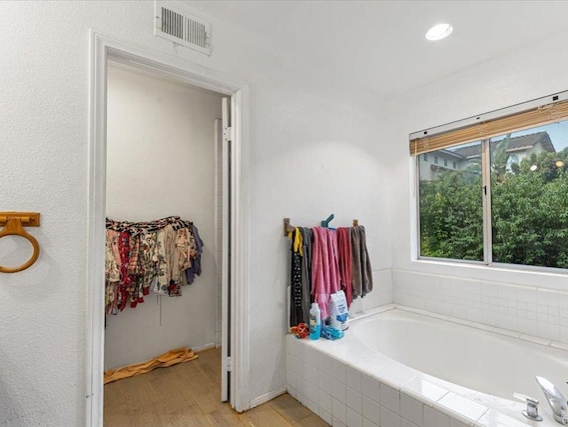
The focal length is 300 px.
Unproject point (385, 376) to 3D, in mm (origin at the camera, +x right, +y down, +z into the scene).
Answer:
(552, 879, 1586)

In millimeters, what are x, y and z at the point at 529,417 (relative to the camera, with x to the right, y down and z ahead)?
(1058, 876, 1240)

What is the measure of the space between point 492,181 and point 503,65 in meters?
0.87

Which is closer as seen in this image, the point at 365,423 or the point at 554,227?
the point at 365,423

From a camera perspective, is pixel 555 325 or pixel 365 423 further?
pixel 555 325

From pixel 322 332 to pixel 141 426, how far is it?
4.18ft

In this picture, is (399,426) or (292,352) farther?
(292,352)

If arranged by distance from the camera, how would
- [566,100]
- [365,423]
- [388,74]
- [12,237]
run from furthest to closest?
[388,74] → [566,100] → [365,423] → [12,237]

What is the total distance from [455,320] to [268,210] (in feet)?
5.88

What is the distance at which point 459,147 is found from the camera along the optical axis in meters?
2.58

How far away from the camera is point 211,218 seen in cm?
310

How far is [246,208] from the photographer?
78.5 inches

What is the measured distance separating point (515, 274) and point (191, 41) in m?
2.70

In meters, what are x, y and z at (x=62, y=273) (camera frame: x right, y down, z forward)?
(-1.01, 0.27, 1.40)

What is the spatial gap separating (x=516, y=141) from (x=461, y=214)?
69 cm

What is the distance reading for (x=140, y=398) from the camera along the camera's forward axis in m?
2.16

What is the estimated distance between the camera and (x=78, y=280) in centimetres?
143

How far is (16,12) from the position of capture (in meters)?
1.34

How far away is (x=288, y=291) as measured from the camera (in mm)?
2182

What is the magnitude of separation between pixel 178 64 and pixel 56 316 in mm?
1427

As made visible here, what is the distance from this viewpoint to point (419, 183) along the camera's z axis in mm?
2863

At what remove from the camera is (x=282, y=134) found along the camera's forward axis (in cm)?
220

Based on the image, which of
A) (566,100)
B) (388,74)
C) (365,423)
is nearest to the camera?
(365,423)
